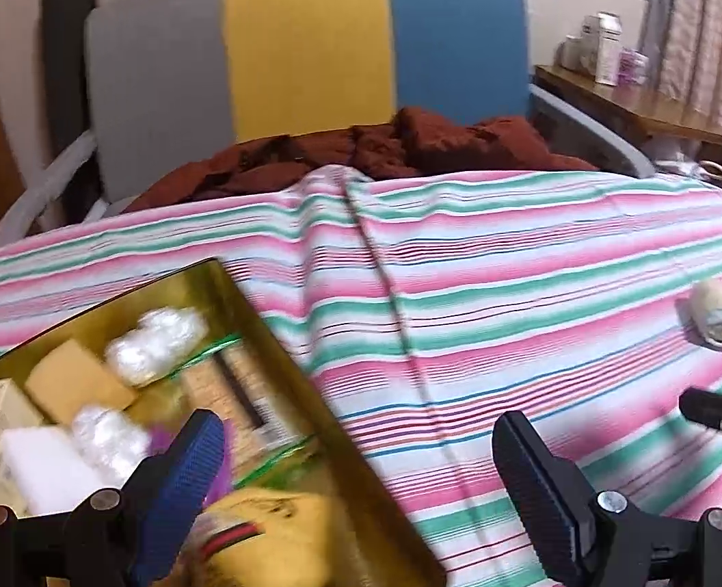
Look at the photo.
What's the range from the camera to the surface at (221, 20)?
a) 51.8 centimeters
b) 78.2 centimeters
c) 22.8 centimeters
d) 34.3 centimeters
b
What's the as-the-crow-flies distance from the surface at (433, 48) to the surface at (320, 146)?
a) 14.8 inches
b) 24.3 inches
a
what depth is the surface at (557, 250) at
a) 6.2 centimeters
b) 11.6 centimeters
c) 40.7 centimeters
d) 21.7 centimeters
c
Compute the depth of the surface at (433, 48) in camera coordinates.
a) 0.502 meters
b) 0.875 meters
b
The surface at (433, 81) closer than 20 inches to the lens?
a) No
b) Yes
a
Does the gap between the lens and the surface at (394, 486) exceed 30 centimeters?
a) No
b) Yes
a
